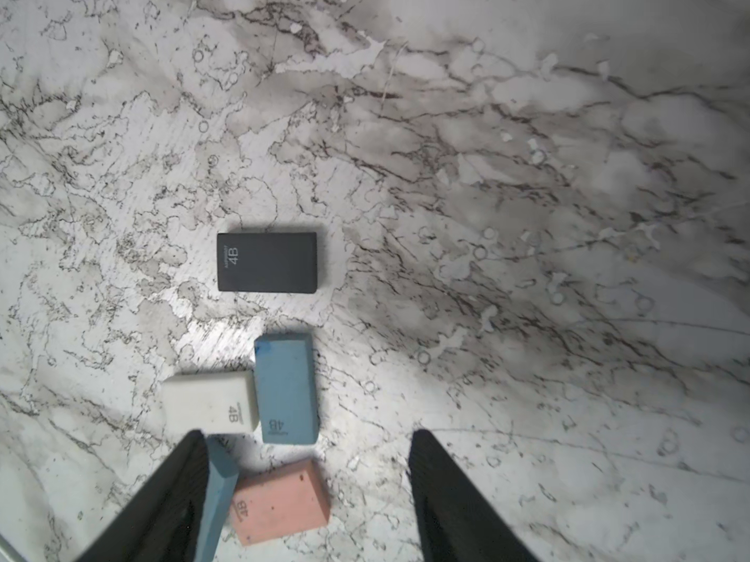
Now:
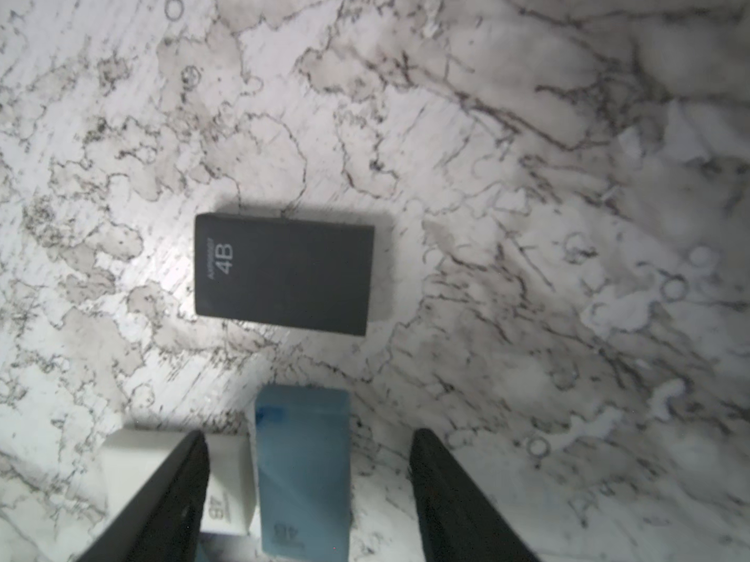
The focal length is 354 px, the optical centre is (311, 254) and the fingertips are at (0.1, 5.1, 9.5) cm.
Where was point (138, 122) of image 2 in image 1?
[184, 187]
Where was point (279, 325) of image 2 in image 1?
[267, 292]
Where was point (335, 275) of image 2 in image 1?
[294, 260]
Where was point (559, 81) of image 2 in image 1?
[402, 149]
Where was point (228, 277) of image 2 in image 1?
[236, 266]
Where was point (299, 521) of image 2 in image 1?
[283, 417]
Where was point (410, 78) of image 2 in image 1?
[327, 153]
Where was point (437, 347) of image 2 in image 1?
[358, 301]
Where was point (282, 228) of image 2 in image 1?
[264, 237]
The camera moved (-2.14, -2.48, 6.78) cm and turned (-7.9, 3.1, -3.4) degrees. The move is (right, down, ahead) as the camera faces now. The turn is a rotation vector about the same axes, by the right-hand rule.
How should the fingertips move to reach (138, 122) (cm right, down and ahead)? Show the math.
Match in image 1: (184, 187)
Lens distortion: small
Corrected for the turn = (184, 187) rotated by (7.9, -3.1, 3.4) degrees = (162, 124)
Disparity in x = 162 - 138 = 24 px
Pixels from centre = 162 - 311 = -149 px
Depth = (focal length · move right - pixels from centre · move ahead) / disparity = (354 · (-2.14) - (-149) · 6.78) / 24 = (-757.56 - (-1010.22)) / 24 = 252.66 / 24 = 10.5 cm
Right of the camera ≈ -5.1 cm
Down from the camera ≈ -3.6 cm
From the fingertips = (right, down, depth) - fingertips = (-5.1, -3.6, 10.5) - (0.1, 5.1, 9.5) = (-5.2, -8.7, 1.0) cm
If I closed now, would that point be between the fingertips? no
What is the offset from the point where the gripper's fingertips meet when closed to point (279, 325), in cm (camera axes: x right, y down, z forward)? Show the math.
Match in image 1: (267, 292)
Lens distortion: small
Corrected for the turn = (267, 292) rotated by (7.9, -3.1, 3.4) degrees = (247, 240)
Disparity in y = 240 - 325 = -85 px
Pixels from centre = 240 - 254 = -14 px
Depth = (focal length · move down - pixels from centre · move ahead) / disparity = (354 · (-2.48) - (-14) · 6.78) / (-85) = (-877.92 - (-94.92)) / (-85) = -783 / (-85) = 9.2 cm
Right of the camera ≈ -0.8 cm
Down from the camera ≈ 1.7 cm
From the fingertips = (right, down, depth) - fingertips = (-0.8, 1.7, 9.2) - (0.1, 5.1, 9.5) = (-0.9, -3.4, -0.3) cm
If I closed now, would that point be between the fingertips? no
